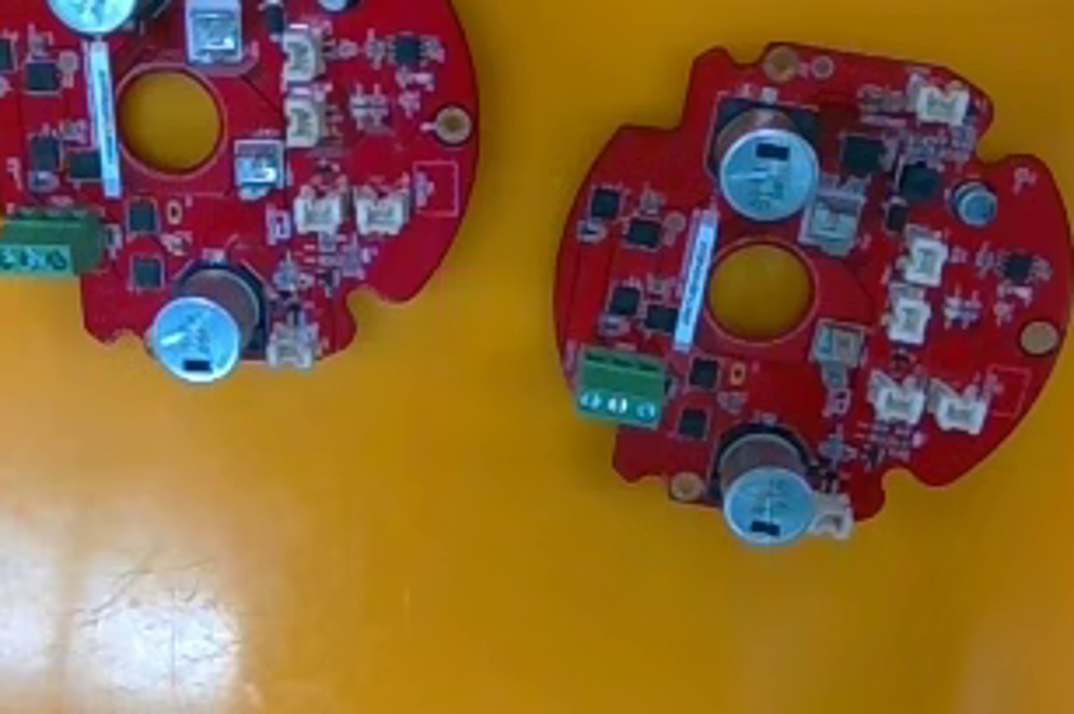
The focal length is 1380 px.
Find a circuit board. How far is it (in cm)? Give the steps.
Position in the image: (939, 302)
Edge pixels: (557, 294), (1068, 294)
Size in the image = 1068 - 557 = 511 px
Physical size: about 9.1 cm
Distance = focal length * physical size / size in the image = 1380 * 9.1 / 511 = 24.6 cm
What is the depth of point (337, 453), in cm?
27.6
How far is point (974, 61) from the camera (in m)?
0.246
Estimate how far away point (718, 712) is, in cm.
29.6
